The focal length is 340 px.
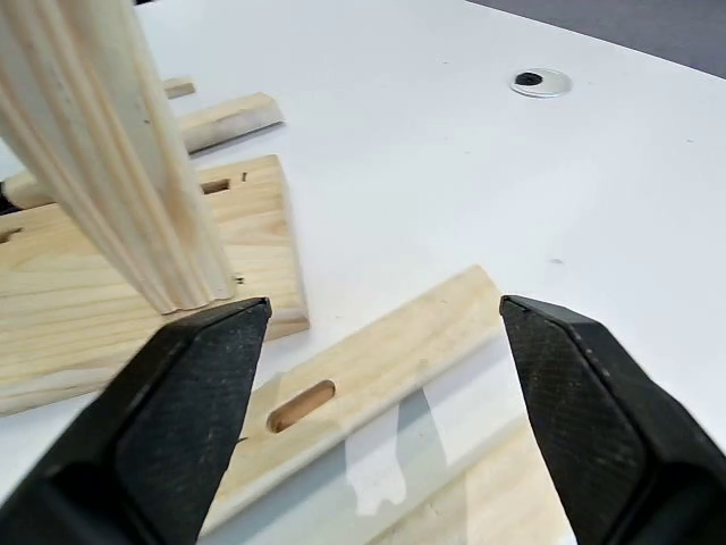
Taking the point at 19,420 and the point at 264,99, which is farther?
the point at 264,99

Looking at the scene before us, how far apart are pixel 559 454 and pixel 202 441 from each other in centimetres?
7.0

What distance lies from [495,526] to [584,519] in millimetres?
79

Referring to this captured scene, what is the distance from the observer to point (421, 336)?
0.161 metres

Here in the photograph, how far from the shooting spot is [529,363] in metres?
0.083

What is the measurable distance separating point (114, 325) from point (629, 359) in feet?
0.672

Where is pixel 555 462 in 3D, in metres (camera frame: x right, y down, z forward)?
(0.036, 0.035, 0.070)

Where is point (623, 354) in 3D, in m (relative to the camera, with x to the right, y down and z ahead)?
(0.045, 0.012, 0.063)

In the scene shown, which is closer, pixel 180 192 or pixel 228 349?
pixel 228 349

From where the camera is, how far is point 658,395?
57mm

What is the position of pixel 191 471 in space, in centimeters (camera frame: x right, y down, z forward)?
(-3.4, 3.4, 6.4)

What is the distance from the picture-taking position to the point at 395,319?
6.58 inches

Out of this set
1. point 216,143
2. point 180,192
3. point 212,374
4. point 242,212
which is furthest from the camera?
point 216,143

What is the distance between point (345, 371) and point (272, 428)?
0.121 ft

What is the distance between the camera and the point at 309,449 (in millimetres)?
132

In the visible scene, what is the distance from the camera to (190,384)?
6.4 cm

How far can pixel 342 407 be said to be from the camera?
5.58 inches

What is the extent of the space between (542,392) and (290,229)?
0.561 ft

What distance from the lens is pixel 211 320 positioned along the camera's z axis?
0.072 meters

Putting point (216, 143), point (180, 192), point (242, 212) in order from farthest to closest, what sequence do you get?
point (216, 143), point (242, 212), point (180, 192)

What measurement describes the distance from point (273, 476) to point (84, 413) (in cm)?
8.9

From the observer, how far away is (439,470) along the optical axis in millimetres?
142

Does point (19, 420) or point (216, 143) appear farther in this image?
point (216, 143)
